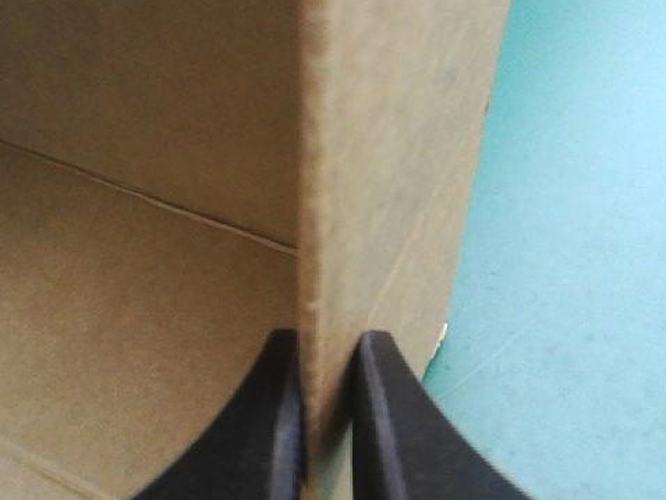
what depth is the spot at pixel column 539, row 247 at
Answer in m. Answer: 0.261 m.
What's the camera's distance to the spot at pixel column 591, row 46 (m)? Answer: 0.316 m.
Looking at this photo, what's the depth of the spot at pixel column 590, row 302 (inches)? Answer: 9.7 in.
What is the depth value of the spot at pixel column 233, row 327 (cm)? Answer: 22.0 cm.
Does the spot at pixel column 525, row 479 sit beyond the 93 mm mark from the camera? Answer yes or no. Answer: Yes.
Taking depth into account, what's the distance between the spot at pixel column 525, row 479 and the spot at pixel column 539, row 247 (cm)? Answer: 8.5 cm.
